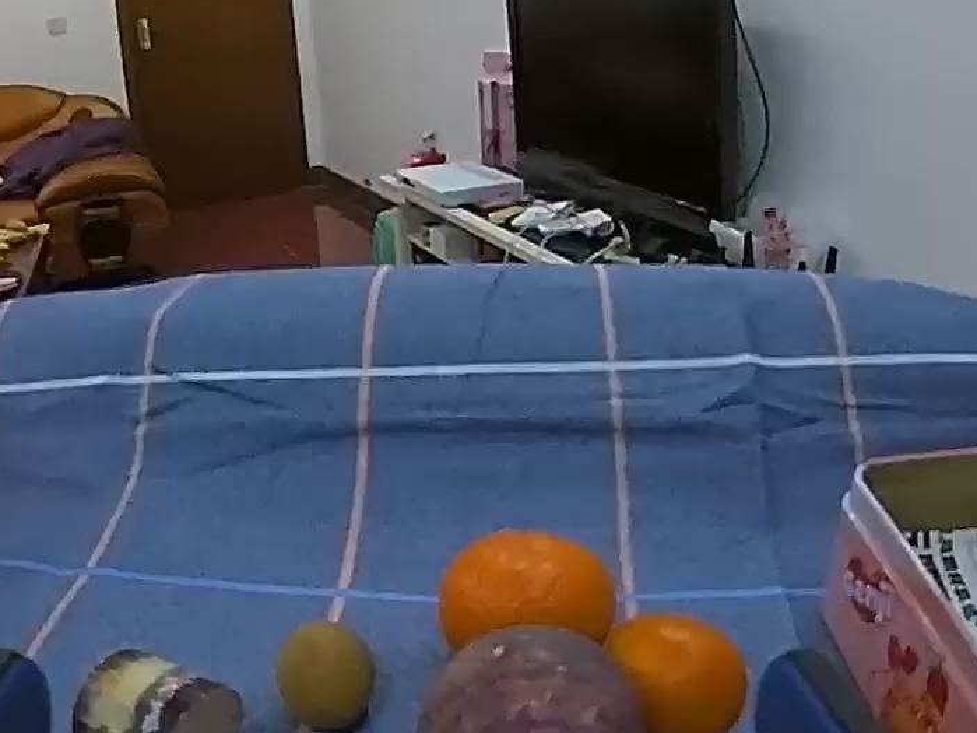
Cropping away the half of the image with the kiwi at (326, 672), which half would be kept, right or left?
right
Applying a synthetic depth-of-field filter focused right near the lens, which would lose less detail, the kiwi or the television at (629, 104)?
the kiwi
If the camera's near clipping plane were pushed steadily outward, which of the kiwi or the television would get clipped first?
the kiwi
Putting the kiwi and the television in a lunchbox without changing their sideways order in the image, on which side does the kiwi end up: right or left?
left
If this image were a map with north pointing up, which of the television or the kiwi would lie further north?
the television
